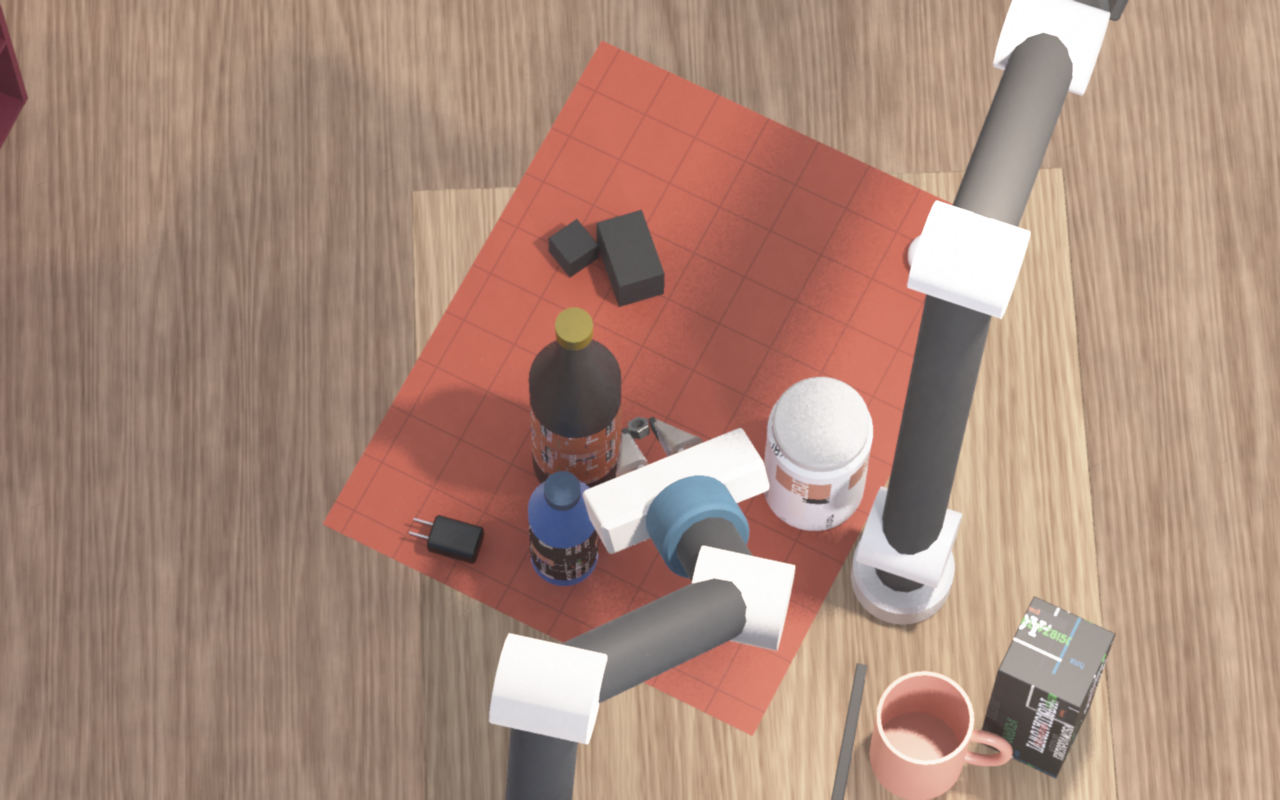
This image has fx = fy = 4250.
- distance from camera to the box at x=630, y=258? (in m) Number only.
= 3.67
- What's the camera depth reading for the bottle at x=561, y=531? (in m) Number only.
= 3.49
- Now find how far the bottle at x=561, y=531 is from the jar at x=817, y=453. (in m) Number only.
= 0.22
